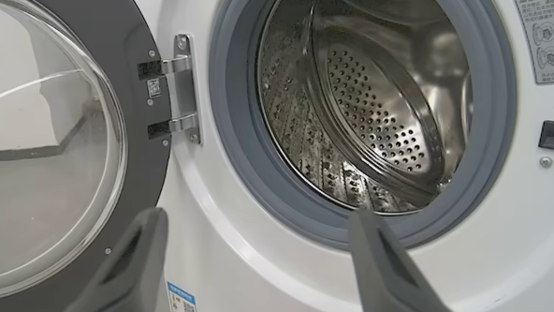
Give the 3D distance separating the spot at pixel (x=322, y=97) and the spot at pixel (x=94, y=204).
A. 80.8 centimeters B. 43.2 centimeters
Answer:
B
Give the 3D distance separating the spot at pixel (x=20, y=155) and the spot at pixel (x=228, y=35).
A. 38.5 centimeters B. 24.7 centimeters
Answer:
B
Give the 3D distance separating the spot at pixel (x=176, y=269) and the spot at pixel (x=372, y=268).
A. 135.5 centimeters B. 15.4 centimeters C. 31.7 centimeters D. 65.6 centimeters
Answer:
D
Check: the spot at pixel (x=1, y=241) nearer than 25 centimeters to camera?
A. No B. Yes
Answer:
A
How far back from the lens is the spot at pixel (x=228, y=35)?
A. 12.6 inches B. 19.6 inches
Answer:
B
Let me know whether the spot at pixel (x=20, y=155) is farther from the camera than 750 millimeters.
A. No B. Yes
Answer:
A
